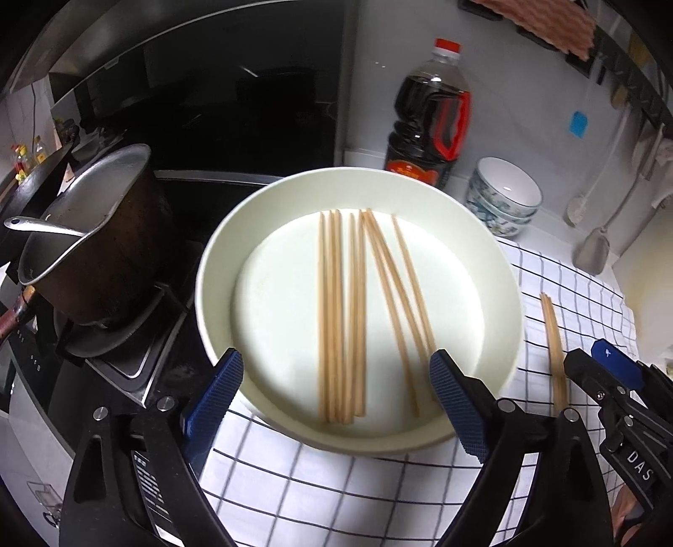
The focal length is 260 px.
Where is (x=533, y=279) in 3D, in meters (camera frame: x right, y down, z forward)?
(0.297, -0.004, 0.306)

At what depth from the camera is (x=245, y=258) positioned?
26.1cm

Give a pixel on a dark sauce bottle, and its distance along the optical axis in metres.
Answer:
(429, 114), 0.243 metres

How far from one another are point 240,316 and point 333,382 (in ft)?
0.344

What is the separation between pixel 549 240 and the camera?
0.383 metres

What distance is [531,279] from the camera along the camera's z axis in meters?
0.306

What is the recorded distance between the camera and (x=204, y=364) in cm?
21.7

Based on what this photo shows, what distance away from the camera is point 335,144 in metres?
0.326

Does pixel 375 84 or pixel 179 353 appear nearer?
pixel 179 353

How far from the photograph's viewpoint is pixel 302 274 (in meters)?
0.261

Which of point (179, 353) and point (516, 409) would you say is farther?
point (179, 353)

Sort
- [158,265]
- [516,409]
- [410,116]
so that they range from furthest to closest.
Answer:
[410,116] → [158,265] → [516,409]

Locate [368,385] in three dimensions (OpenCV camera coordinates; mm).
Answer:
(27, 87, 202)

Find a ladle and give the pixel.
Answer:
(43, 225)

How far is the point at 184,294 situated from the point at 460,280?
0.315 m

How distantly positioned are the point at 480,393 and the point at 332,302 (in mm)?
176

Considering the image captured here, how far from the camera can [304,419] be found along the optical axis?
18.1 centimetres

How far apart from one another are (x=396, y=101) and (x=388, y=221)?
0.517ft

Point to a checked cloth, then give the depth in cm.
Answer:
(295, 484), 16.3 cm

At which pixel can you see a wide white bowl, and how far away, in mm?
(219, 269), 217 mm

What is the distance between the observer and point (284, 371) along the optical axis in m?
0.203
